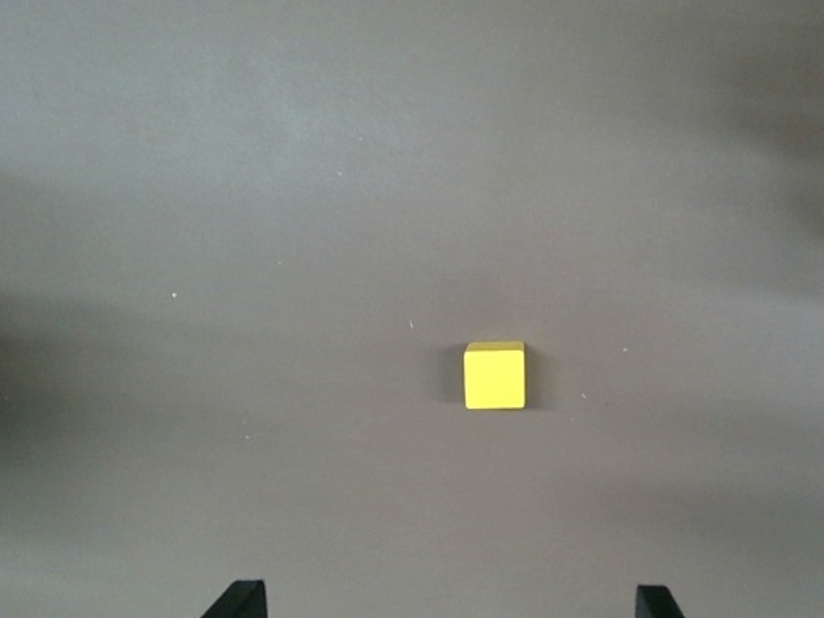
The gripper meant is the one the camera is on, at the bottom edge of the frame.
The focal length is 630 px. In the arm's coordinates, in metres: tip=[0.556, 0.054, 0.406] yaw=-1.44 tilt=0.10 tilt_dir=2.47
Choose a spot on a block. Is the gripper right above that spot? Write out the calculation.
Block: at (492, 365)
Spot straight below the gripper: (511, 364)
Offset right in the picture ≈ -0.016 m
Offset up in the picture ≈ -0.002 m
Picture right, in the arm's axes = (cos(yaw), sin(yaw)) = (cos(-1.44), sin(-1.44)) = (0.130, -0.991)
Picture up, in the arm's axes = (-sin(yaw), cos(yaw)) = (0.991, 0.130)
Move = offset right × picture right + offset up × picture up = -0.016 × (0.130, -0.991) + (-0.002) × (0.991, 0.130) = (-0.004, 0.016) m
Goal = tip + move = (0.556, 0.054) + (-0.004, 0.016) = (0.552, 0.070) m
Distance to move = √((-0.004)² + 0.016²) = 0.016 m
Lined up (within 0.02 m)? 0.016 < 0.02, so yes
